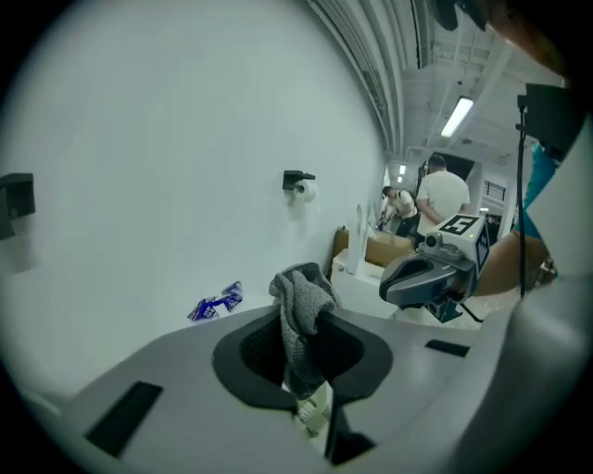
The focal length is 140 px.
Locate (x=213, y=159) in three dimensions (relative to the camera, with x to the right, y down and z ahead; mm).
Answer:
(-293, -267, 417)

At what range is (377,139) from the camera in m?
2.136

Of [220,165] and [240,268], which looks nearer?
[220,165]

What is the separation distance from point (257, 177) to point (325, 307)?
0.614 m

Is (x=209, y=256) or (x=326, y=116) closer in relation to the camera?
(x=209, y=256)

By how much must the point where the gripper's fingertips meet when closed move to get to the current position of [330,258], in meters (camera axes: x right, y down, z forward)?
(0.363, 0.206, 1.405)

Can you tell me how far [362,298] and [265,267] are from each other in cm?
81.9

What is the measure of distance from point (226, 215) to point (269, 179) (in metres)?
0.268

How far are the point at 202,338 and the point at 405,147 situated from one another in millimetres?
4203

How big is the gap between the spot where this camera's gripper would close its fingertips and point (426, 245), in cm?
21.2

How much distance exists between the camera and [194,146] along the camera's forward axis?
13.75 inches

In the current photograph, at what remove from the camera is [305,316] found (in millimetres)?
89

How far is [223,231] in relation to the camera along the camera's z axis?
1.721ft

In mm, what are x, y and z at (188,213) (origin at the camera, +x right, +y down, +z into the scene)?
(-362, -74, 399)

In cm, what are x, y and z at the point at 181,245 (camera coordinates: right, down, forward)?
(-39.4, 3.6, 39.9)

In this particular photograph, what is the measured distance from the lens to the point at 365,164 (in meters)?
1.793

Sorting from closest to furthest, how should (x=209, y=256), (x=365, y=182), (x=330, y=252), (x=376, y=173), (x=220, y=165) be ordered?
(x=220, y=165) → (x=209, y=256) → (x=330, y=252) → (x=365, y=182) → (x=376, y=173)

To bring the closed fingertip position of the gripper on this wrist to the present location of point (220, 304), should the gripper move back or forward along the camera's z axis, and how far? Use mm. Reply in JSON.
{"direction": "forward", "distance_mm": 245}

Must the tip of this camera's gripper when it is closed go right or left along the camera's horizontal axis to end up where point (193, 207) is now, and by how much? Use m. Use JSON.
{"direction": "left", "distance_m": 0.359}

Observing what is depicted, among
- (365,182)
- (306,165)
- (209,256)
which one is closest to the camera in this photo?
(209,256)

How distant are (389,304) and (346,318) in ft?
3.951

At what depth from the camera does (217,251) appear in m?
0.519

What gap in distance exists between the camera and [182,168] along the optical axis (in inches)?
13.51

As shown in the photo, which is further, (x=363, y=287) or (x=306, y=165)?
(x=363, y=287)

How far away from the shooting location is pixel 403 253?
43.48 inches

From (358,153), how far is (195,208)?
5.870ft

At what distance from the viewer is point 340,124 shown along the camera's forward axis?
1.033 meters
